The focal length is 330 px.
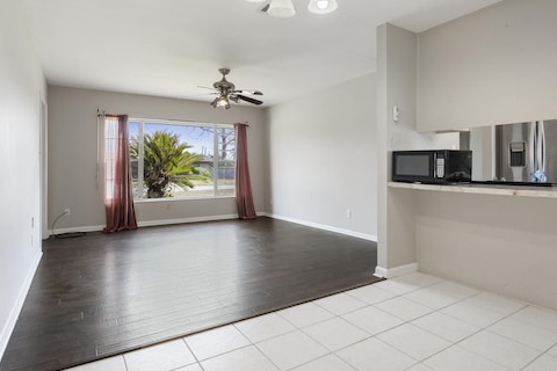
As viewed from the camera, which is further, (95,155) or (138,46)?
(95,155)

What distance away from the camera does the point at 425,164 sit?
117 inches

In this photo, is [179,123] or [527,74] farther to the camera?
[179,123]

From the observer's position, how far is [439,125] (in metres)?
3.33

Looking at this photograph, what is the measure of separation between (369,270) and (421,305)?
3.03 feet

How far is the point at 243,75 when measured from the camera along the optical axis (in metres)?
5.21

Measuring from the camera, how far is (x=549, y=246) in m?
2.59

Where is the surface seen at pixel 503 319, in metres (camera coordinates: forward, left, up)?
(2.45, -1.68, -1.00)

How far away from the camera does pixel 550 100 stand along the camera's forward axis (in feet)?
8.30

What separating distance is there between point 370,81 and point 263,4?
8.66 feet

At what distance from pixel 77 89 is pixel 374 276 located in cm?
587

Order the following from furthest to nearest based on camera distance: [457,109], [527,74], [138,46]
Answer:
[138,46]
[457,109]
[527,74]

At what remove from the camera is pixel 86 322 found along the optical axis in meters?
2.54

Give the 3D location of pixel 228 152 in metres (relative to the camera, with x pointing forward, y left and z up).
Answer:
(7.64, 1.14, 0.77)

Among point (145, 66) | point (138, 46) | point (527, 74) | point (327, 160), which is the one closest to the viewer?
point (527, 74)

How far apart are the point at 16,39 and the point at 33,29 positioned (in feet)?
2.79

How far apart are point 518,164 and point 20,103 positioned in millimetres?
4396

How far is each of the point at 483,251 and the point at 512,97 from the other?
4.55 feet

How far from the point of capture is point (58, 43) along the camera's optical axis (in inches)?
152

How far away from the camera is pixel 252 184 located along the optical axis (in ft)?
25.7

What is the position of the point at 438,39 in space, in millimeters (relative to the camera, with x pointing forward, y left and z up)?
(3292, -1641, 1495)

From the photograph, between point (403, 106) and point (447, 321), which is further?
point (403, 106)

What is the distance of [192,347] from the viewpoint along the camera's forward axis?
7.17 feet
